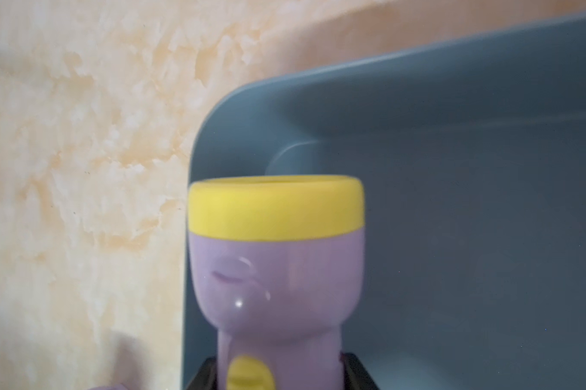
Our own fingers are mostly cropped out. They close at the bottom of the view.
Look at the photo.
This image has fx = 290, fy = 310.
### What up/down adjustment of the end effector, in its own frame, centers it on the grey-blue tray at column 520, row 142? Reply in plain English.
0.065 m up in the tool frame.

### From the jaws, how far left or right is the grey-blue tray at column 520, row 142? Reply in plain English.
I'd say 0.075 m right.

### How far is the grey-blue tray at column 520, row 142 in front of your fingers, counting only the direction they point? Reply in plain English.
Something like 0.028 m.

